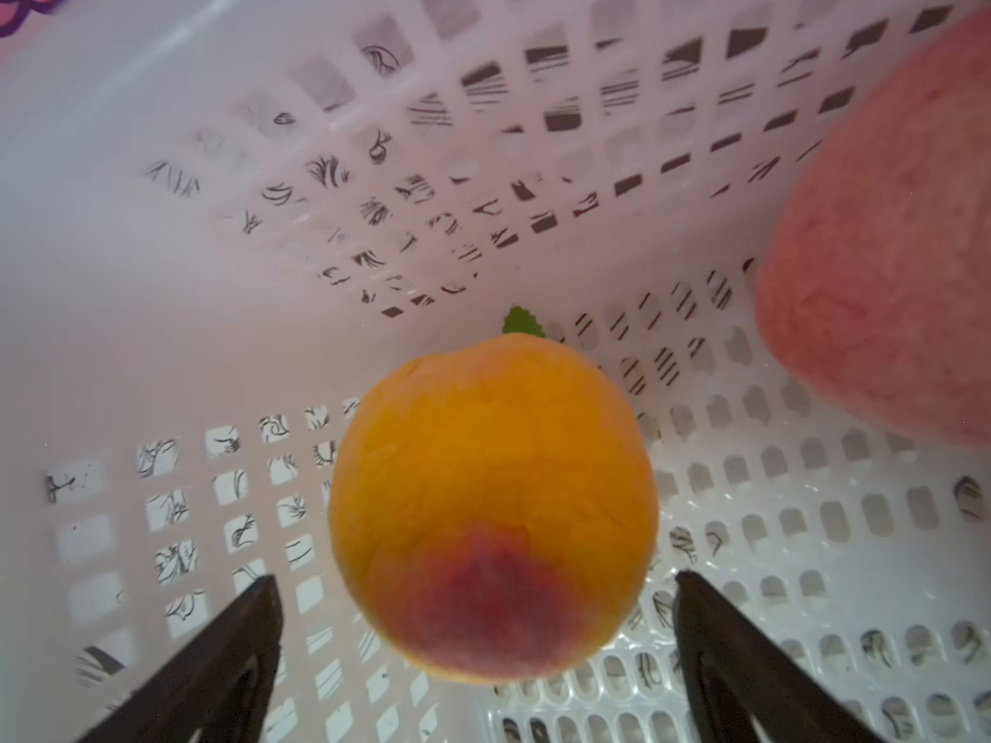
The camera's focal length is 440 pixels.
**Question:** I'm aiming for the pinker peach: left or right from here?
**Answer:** right

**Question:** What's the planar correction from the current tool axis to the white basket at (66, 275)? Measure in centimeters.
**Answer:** 7.3 cm left / 6.5 cm up

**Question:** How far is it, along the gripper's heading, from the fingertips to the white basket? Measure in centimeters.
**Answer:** 1.2 cm

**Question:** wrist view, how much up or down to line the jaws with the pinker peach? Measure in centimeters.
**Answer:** 7.3 cm up

